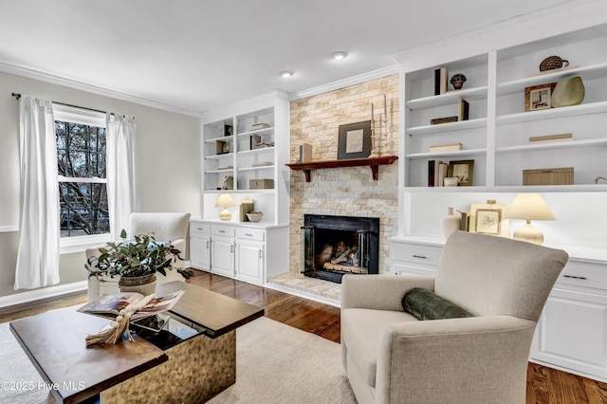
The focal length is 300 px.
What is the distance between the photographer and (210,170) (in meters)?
5.12

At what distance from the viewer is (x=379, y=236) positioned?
11.1 ft

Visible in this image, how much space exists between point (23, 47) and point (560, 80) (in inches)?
182

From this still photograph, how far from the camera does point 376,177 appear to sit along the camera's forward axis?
338 centimetres

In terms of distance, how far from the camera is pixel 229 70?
3.30 metres

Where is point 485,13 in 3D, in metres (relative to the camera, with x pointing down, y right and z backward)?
(-1.41, 1.36, -2.24)

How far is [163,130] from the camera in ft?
14.9

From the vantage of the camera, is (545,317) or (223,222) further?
(223,222)

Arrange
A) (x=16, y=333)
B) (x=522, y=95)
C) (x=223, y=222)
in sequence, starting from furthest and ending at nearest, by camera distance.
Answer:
(x=223, y=222) > (x=522, y=95) > (x=16, y=333)

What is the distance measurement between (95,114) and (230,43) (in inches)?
90.8

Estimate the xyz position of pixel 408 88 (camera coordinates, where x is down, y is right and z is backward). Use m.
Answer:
(-1.14, 1.05, -3.00)

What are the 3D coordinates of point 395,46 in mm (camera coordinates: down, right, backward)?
(-1428, 851, -2752)

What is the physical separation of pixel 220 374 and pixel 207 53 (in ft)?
8.95

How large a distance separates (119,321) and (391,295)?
149cm

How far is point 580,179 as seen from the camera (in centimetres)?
233

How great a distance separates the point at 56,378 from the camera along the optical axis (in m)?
1.12

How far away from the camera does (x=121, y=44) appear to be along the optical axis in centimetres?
268

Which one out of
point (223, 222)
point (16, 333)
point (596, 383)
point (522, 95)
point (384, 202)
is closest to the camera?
point (16, 333)

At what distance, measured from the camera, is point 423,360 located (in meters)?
1.13

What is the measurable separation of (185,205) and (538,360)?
183 inches

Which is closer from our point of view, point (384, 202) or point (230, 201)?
point (384, 202)

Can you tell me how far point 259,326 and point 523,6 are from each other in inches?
128

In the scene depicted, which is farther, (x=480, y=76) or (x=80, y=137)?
(x=80, y=137)
